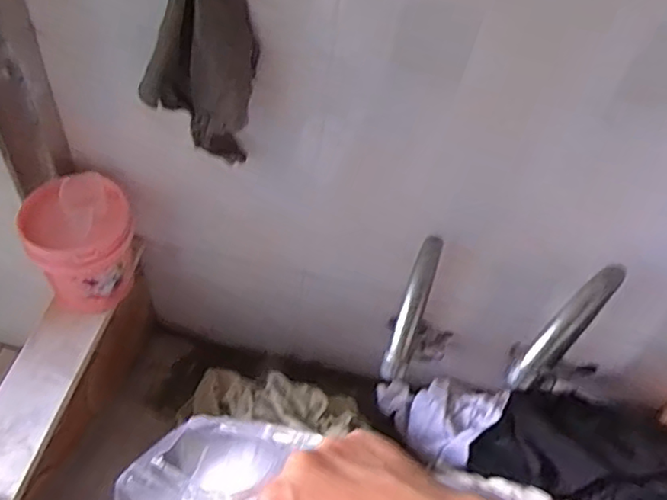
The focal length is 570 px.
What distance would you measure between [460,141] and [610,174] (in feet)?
0.49

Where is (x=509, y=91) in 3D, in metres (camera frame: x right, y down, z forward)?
(0.163, -0.153, 0.618)

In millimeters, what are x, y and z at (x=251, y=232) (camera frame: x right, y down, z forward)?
(-103, -20, 696)

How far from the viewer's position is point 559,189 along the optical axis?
664 millimetres

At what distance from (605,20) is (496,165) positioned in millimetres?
152

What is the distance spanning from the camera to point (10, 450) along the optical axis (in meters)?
0.54

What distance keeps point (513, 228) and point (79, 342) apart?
0.51 meters

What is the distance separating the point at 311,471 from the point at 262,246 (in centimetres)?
46.2

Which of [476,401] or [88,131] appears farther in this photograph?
[476,401]

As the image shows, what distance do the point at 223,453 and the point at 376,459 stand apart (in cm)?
20.2

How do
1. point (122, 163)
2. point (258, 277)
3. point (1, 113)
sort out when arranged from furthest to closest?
point (258, 277) → point (122, 163) → point (1, 113)

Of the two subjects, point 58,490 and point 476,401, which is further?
point 476,401

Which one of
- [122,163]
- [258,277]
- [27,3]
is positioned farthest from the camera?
[258,277]

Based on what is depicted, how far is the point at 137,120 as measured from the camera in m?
0.62

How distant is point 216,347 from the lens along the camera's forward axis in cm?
91.7

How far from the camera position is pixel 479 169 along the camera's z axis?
654 mm

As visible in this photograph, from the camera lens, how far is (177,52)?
1.590 feet

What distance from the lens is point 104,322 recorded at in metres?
0.65

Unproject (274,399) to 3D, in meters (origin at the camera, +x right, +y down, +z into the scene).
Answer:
(-0.078, 0.188, 0.718)

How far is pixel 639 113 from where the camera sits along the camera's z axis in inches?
24.55

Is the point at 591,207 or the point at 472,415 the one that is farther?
the point at 472,415

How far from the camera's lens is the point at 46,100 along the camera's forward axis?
0.58 metres

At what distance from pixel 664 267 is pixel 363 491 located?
515 mm
